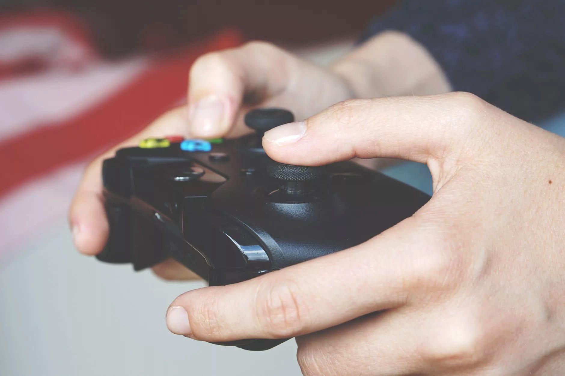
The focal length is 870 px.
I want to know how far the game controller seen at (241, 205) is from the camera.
About 23.5cm.
